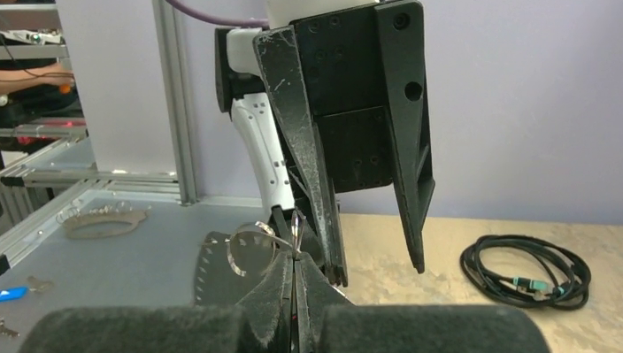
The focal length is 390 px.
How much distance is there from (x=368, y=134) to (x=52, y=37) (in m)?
1.140

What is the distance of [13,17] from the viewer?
93.7 cm

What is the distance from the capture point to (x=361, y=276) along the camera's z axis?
598mm

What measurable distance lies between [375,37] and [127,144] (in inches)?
33.63

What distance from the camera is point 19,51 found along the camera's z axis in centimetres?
101.5

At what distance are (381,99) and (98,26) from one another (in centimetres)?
80.8

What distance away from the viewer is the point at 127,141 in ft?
2.958

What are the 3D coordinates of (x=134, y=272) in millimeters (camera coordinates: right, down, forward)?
(-278, 151, 590)

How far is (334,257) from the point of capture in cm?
17.4

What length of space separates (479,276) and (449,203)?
0.702 feet

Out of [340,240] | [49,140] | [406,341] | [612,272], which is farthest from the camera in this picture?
[49,140]

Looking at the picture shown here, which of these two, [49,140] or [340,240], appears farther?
[49,140]

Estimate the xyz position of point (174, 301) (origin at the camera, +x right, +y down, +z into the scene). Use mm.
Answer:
(-194, 176, 534)

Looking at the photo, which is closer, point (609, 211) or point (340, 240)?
point (340, 240)

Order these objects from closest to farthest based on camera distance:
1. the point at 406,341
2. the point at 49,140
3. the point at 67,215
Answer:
the point at 406,341, the point at 67,215, the point at 49,140

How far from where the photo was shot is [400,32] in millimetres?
183

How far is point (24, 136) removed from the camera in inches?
53.08

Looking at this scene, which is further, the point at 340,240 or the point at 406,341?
the point at 340,240

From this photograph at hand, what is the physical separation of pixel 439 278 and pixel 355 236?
16.5cm

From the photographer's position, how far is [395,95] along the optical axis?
0.600 ft

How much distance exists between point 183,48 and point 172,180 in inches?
13.03

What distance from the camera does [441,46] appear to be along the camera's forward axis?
650 mm

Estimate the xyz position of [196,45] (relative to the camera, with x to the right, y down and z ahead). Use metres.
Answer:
(-0.208, -0.238, 0.690)
